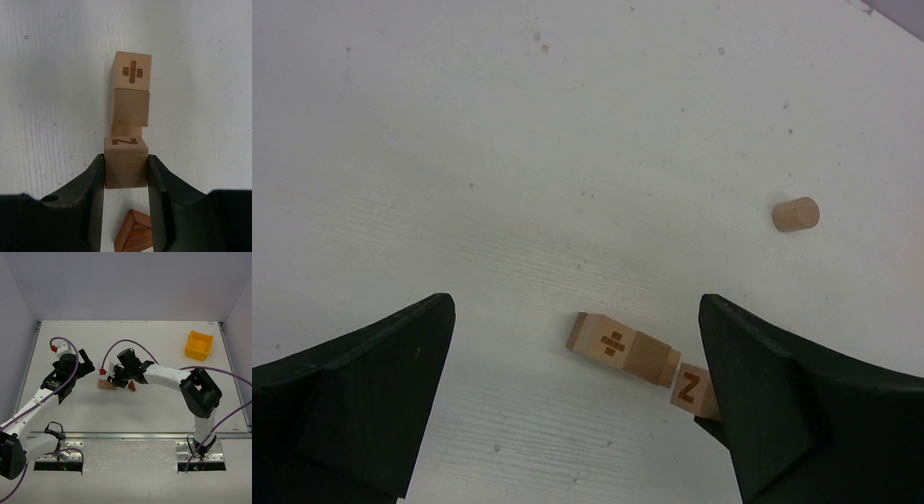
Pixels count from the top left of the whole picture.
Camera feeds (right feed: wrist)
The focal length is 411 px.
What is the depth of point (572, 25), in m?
0.347
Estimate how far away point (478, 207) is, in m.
0.301
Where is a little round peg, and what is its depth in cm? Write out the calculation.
Pixel: (796, 214)
Endpoints: (792, 199), (799, 230)
Span in pixels = √((799 − 792)² + (230 − 199)²) = 32 px
Real span ≈ 3.0 cm
Depth = focal length × real span ÷ span in pixels = 411 × 3.0 ÷ 32 = 38.5 cm
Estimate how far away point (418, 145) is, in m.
0.291
